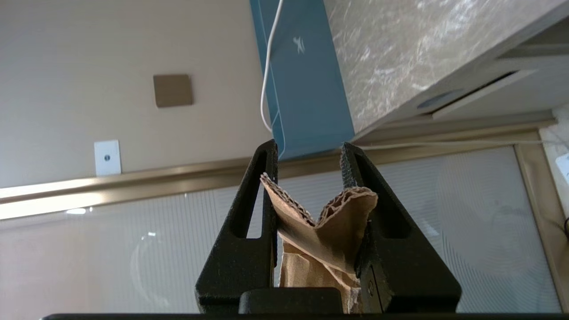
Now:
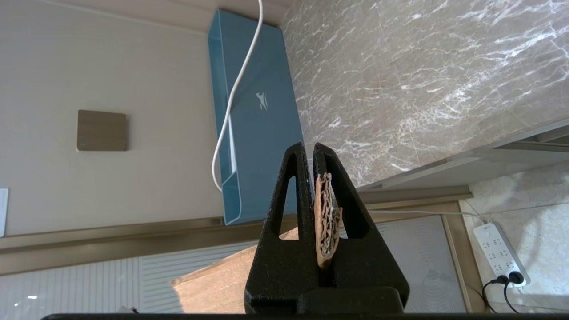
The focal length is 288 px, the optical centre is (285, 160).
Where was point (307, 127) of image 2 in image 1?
[344, 64]
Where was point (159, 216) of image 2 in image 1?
[223, 155]
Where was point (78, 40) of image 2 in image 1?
[145, 17]
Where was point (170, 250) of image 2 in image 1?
[236, 183]
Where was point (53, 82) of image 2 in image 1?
[133, 56]
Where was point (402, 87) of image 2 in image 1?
[418, 5]
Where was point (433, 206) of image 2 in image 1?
[503, 137]
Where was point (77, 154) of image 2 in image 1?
[157, 110]
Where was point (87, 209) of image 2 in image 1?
[170, 152]
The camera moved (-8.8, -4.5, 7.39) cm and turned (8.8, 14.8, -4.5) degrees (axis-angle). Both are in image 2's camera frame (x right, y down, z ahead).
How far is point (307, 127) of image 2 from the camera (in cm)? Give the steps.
Same point in image 1: (344, 64)
Lens distortion: small
Corrected for the turn = (344, 64) rotated by (-8.8, -14.8, 4.5) degrees = (273, 114)
Disparity in x = 273 − 307 = -34 px
Pixels from centre = 273 − 285 = -12 px
Depth = (focal length × move right − pixels from centre × move ahead) ÷ disparity = (288 × (-8.8) − (-12) × 7.39) ÷ (-34) = (-2534.4 − (-88.68)) ÷ (-34) = -2445.72 ÷ (-34) = 71.9 cm
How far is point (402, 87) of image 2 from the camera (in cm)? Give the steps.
Same point in image 1: (418, 5)
Lens distortion: small
Corrected for the turn = (418, 5) rotated by (-8.8, -14.8, 4.5) degrees = (339, 74)
Disparity in x = 339 − 402 = -63 px
Pixels from centre = 339 − 285 = 54 px
Depth = (focal length × move right − pixels from centre × move ahead) ÷ disparity = (288 × (-8.8) − 54 × 7.39) ÷ (-63) = (-2534.4 − 399.06) ÷ (-63) = -2933.46 ÷ (-63) = 46.6 cm
